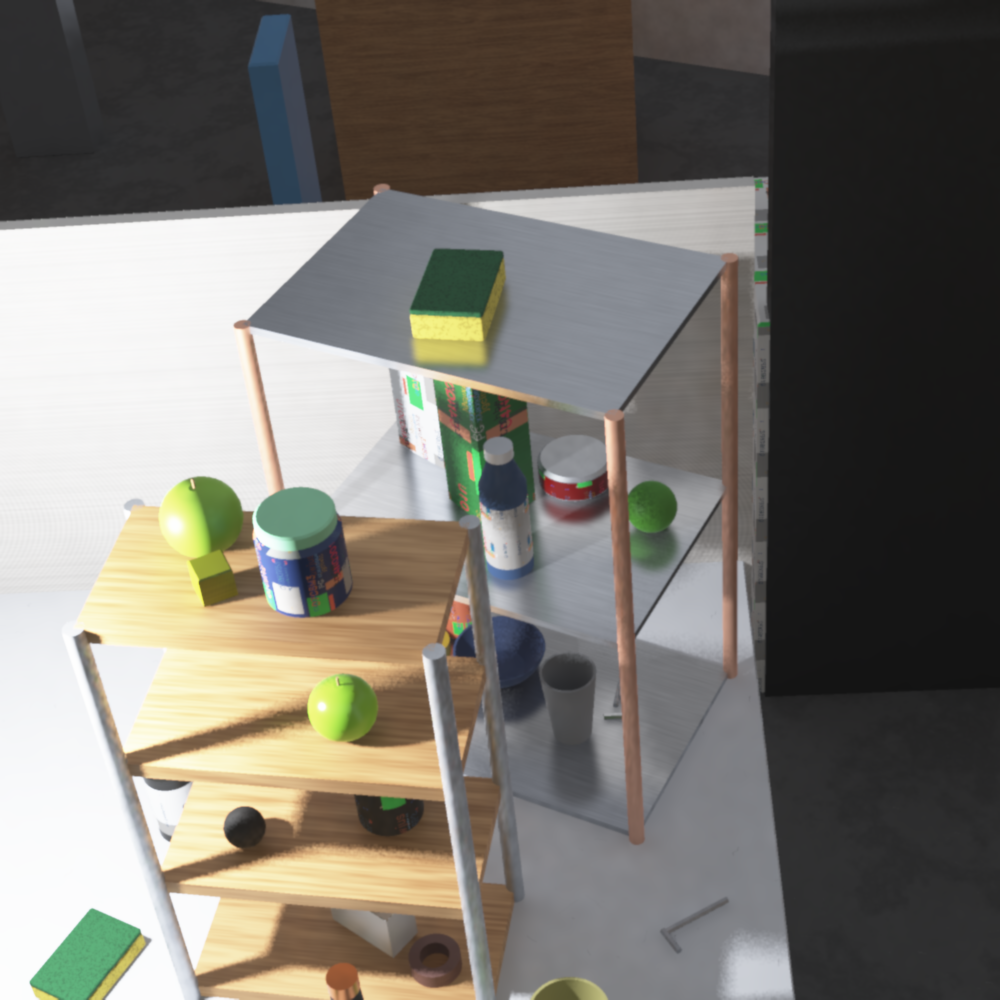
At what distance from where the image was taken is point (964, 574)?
2.905 metres

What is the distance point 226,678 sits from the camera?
1.784 metres

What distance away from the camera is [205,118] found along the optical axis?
15.993 ft

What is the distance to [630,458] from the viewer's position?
209.3 centimetres

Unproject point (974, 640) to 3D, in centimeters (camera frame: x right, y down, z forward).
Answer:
(78.2, 23.2, 299.9)

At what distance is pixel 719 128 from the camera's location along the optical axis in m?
4.604

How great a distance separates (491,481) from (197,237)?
494 millimetres

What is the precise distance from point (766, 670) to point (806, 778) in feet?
0.655

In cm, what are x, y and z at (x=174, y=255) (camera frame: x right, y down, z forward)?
(-37.8, -28.4, 211.2)

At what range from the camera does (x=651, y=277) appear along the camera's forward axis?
1839mm

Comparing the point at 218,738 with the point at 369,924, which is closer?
the point at 218,738

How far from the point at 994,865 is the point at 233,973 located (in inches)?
53.12

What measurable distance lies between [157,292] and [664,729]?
794 mm

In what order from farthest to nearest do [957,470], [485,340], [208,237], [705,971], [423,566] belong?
1. [957,470]
2. [208,237]
3. [705,971]
4. [485,340]
5. [423,566]

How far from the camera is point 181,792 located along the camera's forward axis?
2.054 meters

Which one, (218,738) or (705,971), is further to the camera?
(705,971)

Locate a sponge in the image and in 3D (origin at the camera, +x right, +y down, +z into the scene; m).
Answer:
(88, 959), at (-0.444, 0.495, 1.961)

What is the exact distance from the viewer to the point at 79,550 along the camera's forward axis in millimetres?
2415
